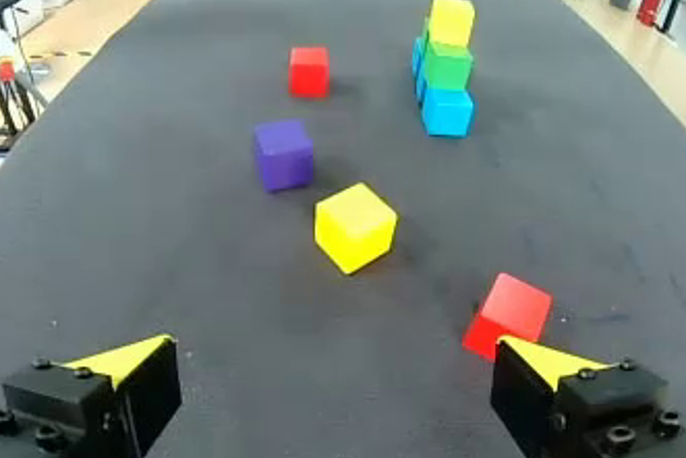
Would you say the purple cube at (284, 152) is wider than 60 millimetres?
no

What's the grasp width for the yellow cube at (353, 220)?
41 millimetres

What depth would a depth sensor at the camera report for the red cube at (515, 309)?
185 millimetres

The yellow cube at (353, 220) and the blue cube at (446, 110): which one is nearer to the camera?
the yellow cube

What is the distance between the blue cube at (446, 110) and the yellow cube at (353, 220), measured point to point?
143 millimetres

